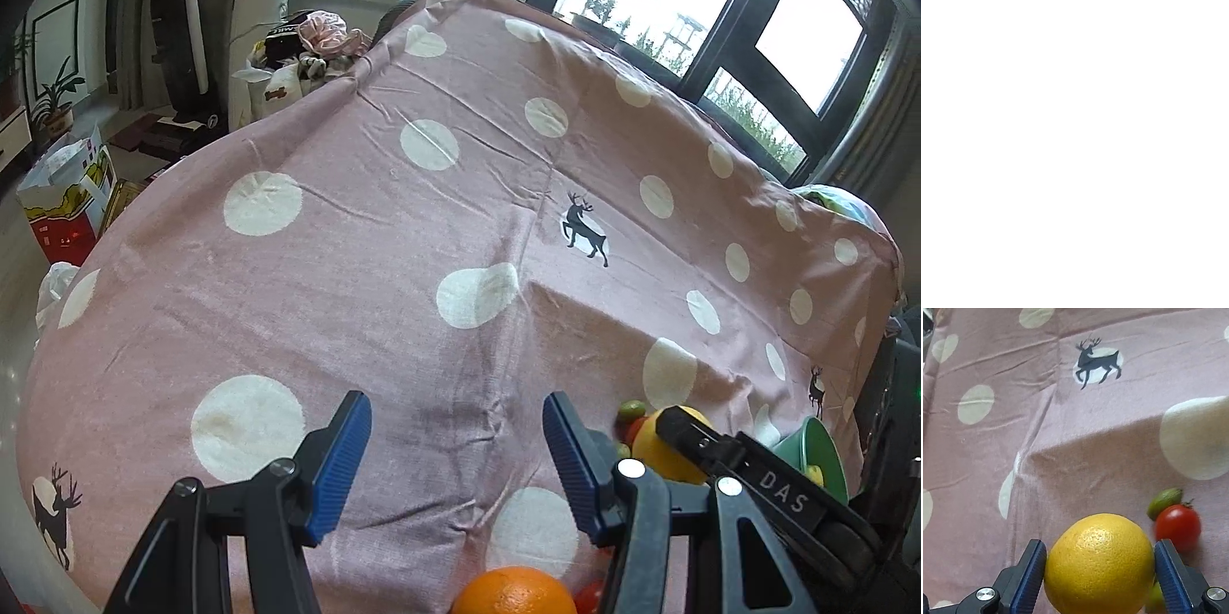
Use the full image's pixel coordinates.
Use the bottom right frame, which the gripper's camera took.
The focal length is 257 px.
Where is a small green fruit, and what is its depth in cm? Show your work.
Pixel: (1162, 503)
Edges: (1146, 514), (1181, 489)
Size in the image = sqrt((1181 - 1146)^2 + (514 - 489)^2) = 43 px
Physical size ≈ 3.0 cm
Distance from the camera = focal length * physical size / size in the image = 257 * 3.0 / 43 = 17.9 cm
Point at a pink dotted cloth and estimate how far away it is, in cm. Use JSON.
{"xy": [1185, 360], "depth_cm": 25.2}
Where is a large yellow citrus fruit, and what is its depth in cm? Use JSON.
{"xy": [1098, 570], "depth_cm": 9.8}
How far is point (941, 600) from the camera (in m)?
0.228
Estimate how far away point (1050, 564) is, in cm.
10.9
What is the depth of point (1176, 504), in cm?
16.0
